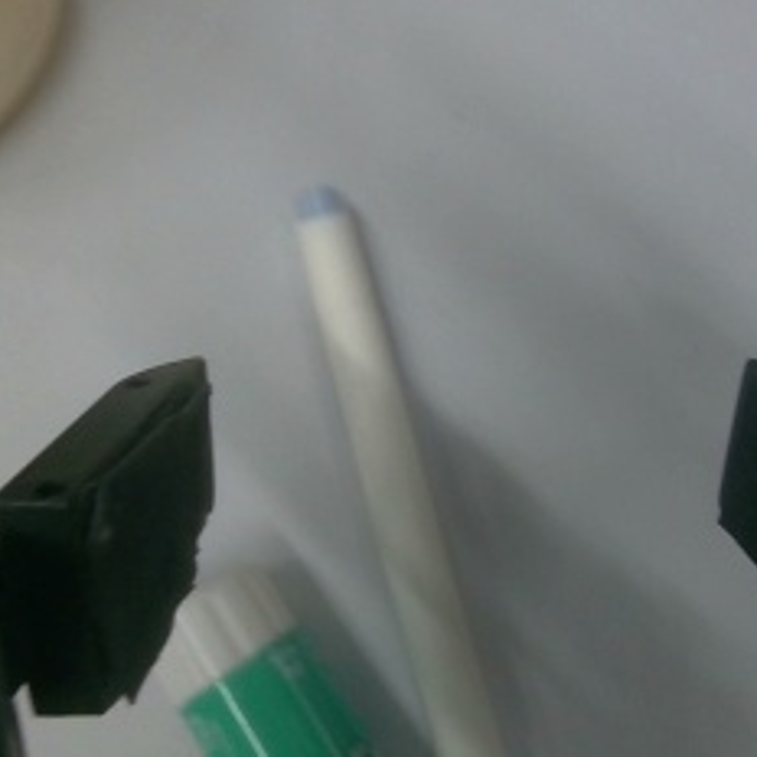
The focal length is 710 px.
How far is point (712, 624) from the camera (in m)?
0.141
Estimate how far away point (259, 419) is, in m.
0.154
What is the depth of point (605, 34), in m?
0.172
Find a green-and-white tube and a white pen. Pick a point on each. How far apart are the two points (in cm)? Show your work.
Green-and-white tube: at (262, 686), depth ≈ 12.0 cm
White pen: at (386, 464), depth ≈ 14.8 cm
Gap across the image ≈ 3.9 cm
Depth gap = 14.8 − 12.0 = 2.8 cm
Total distance = √(gap across the image² + depth gap²) = √(3.9² + 2.8²) = 4.8 cm
